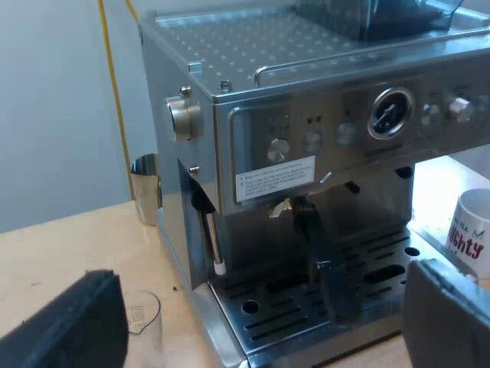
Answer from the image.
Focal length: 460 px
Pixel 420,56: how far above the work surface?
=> 318 millimetres.
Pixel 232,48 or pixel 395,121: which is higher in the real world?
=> Pixel 232,48.
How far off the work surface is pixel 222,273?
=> 78 millimetres.
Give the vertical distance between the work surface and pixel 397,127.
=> 264 millimetres.
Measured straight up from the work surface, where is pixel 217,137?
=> 288 millimetres.
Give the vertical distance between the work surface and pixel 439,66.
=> 311 millimetres.
